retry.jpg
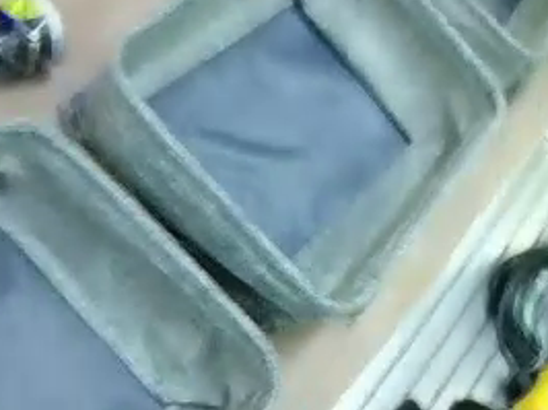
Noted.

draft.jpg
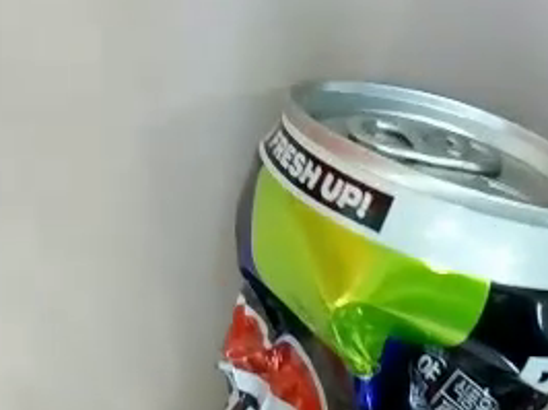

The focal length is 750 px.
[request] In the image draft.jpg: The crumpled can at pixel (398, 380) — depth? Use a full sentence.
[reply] The camera sees the crumpled can at pixel (398, 380) at a depth of 0.101 metres.
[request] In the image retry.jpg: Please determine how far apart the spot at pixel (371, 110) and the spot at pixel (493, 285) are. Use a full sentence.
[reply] The spot at pixel (371, 110) and the spot at pixel (493, 285) sit about 0.307 metres from each other.
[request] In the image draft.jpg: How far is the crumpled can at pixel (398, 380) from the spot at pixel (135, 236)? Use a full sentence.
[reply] The crumpled can at pixel (398, 380) and the spot at pixel (135, 236) sit about 0.072 metres from each other.
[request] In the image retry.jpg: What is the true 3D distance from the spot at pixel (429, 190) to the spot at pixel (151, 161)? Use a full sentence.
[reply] From the spot at pixel (429, 190) to the spot at pixel (151, 161) it is 0.218 metres.
